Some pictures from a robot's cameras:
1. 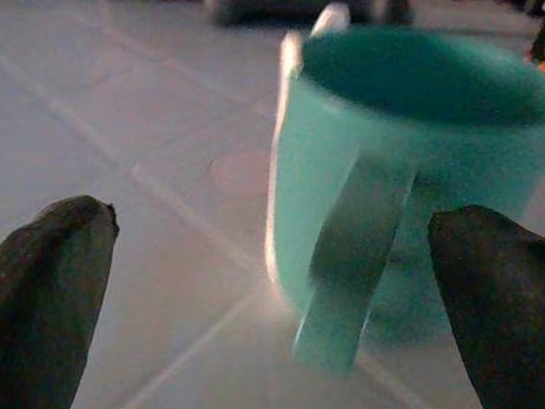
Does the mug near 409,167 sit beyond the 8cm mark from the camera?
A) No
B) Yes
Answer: B)
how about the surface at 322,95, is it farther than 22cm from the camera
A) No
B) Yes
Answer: A)
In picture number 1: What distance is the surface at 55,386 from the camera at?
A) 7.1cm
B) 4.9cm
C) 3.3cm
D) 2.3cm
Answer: A)
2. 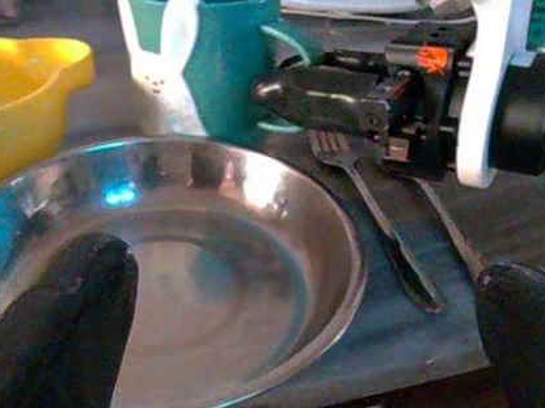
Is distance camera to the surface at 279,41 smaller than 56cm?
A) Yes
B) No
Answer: A)
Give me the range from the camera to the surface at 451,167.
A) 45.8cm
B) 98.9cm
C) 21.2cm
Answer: C)
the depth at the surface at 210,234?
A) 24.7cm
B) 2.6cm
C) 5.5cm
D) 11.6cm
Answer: A)
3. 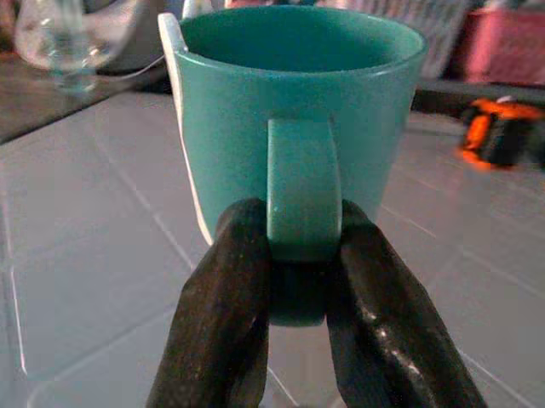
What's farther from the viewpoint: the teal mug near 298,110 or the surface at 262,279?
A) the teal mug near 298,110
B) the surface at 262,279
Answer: A)
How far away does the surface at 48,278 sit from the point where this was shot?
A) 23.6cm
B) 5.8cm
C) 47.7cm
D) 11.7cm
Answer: A)
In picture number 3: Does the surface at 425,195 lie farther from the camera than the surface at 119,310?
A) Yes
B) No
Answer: A)
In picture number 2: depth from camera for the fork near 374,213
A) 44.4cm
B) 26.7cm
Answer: B)
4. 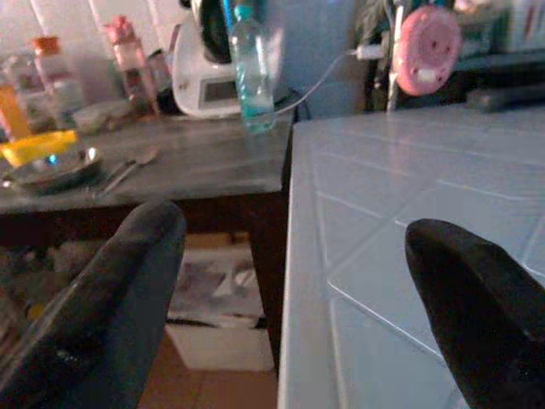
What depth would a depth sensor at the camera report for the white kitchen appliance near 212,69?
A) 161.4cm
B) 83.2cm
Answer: B)
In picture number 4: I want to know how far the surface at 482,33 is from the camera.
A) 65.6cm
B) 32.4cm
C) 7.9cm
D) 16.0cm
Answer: A)
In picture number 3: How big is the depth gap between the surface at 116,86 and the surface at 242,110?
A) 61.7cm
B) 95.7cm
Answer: A)
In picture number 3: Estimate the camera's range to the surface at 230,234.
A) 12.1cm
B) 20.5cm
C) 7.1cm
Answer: C)
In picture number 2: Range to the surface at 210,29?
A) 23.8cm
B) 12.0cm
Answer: A)
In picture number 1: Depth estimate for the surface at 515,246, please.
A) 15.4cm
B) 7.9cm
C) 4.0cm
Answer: B)
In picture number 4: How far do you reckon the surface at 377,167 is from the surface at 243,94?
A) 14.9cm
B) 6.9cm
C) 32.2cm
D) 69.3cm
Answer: C)
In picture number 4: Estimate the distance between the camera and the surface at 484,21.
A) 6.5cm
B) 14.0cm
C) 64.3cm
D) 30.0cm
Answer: C)
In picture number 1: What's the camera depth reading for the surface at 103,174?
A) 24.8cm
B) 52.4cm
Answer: A)
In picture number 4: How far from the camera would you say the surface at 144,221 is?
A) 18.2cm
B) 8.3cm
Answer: B)
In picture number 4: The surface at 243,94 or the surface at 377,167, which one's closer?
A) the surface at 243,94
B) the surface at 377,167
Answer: B)
